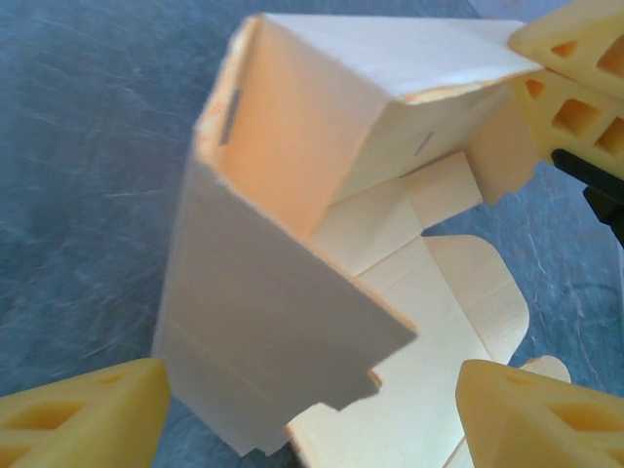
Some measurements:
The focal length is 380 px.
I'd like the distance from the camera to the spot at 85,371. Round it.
12 centimetres

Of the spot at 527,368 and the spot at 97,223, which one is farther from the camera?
the spot at 527,368

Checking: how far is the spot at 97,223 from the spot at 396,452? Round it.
17 centimetres

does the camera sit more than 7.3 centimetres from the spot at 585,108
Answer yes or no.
yes

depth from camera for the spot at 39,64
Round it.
15 centimetres

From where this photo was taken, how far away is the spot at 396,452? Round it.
18 centimetres

